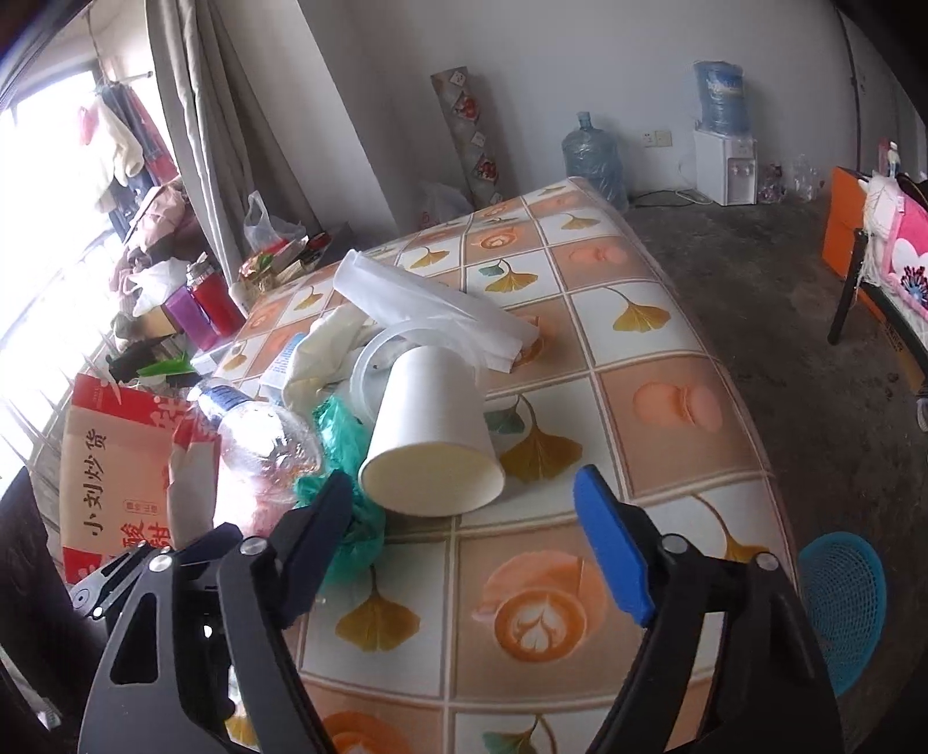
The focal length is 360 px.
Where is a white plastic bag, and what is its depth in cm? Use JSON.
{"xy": [423, 301], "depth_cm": 22.5}
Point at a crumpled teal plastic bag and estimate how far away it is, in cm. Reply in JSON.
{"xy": [363, 549], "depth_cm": 17.6}
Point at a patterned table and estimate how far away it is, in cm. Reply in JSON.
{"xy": [638, 359], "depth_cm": 23.4}
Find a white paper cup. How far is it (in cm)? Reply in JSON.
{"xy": [432, 429], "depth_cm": 16.5}
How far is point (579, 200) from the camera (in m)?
0.47
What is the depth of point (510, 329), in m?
0.25
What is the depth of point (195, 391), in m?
0.30
